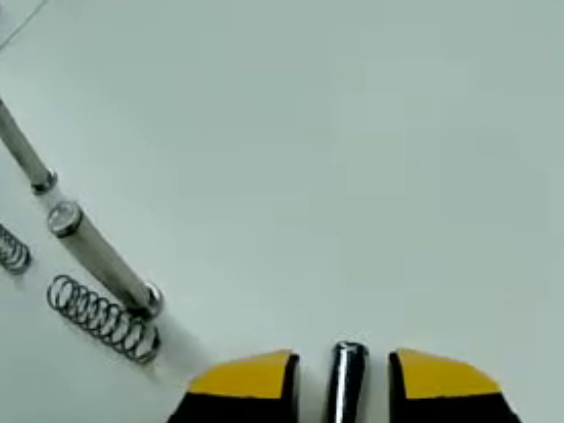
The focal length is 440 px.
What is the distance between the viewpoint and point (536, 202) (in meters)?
0.15

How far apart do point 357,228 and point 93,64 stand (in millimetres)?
233

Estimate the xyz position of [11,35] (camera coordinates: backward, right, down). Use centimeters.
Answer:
(-36.7, -29.7, -17.0)

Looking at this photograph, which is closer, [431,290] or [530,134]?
[431,290]

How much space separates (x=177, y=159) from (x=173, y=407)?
0.12 metres

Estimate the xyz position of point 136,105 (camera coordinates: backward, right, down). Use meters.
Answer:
(-0.239, -0.087, -0.059)

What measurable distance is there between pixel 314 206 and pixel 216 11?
0.20m

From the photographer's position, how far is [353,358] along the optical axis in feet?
0.41

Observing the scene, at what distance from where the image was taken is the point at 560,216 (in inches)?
5.81

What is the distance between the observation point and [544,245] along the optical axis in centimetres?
14.2

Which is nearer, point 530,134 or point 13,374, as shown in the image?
point 13,374

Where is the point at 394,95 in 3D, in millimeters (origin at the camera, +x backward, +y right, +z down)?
(-207, 57, -58)

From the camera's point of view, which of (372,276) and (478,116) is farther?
(478,116)

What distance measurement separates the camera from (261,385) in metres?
0.09

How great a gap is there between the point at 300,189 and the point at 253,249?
0.109ft

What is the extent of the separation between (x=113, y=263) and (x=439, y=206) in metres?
0.12

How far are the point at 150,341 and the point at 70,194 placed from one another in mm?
97

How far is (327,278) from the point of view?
0.505 ft

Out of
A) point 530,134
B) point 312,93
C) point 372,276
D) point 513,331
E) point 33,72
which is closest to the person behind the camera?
point 513,331

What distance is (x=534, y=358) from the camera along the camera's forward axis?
0.12 meters

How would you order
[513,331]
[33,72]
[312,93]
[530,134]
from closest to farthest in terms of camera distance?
[513,331], [530,134], [312,93], [33,72]

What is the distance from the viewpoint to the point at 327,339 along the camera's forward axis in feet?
0.46

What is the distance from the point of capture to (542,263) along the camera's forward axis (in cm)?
13.9
